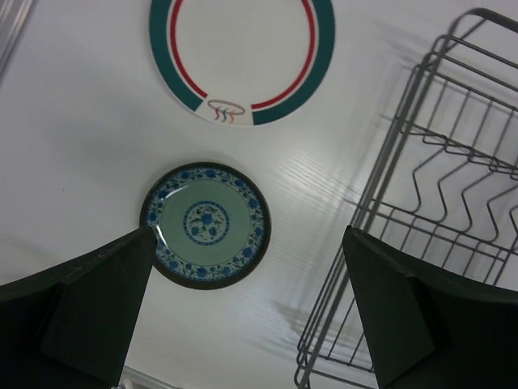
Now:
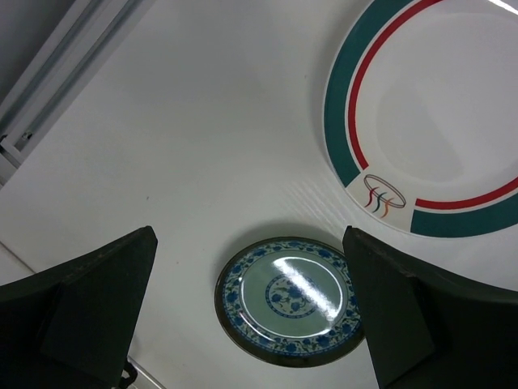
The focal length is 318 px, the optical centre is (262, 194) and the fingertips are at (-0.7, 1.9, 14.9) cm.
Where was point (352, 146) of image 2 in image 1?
[190, 85]
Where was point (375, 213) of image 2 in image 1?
[225, 122]
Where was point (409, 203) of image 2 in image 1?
[246, 109]
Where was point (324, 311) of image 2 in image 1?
[236, 225]
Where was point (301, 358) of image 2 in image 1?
[237, 274]
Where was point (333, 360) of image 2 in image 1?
[259, 262]
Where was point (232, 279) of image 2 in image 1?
[153, 228]
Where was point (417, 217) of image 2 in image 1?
[256, 115]
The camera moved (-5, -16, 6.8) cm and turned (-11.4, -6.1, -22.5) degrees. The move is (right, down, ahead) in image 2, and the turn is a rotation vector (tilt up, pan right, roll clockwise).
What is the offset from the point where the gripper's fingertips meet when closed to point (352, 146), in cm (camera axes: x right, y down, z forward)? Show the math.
Same point in image 1: (190, 85)
Lens distortion: small
Corrected for the turn = (190, 85) rotated by (11.4, 6.1, 22.5) degrees = (283, -4)
Parallax in y = -4 - 146 = -150 px
Pixels from centre = -4 - 194 = -198 px
Depth = (focal length * move down - pixels from centre * move ahead) / parallax = (318 * (-16) - (-198) * 6.8) / (-150) = (-5088 - (-1346.4)) / (-150) = -3741.6 / (-150) = 24.9 cm
Right of the camera = (x - centre x) * depth / focal length = (352 - 262) * 24.9 / 318 = 7.0 cm
Down from the camera = (y - centre y) * depth / focal length = (146 - 194) * 24.9 / 318 = -3.8 cm
Offset = (right, down, depth) - fingertips = (7.0, -3.8, 24.9) - (-0.7, 1.9, 14.9) = (7.7, -5.7, 10.0) cm
Would the fingertips close on that exact spot? no
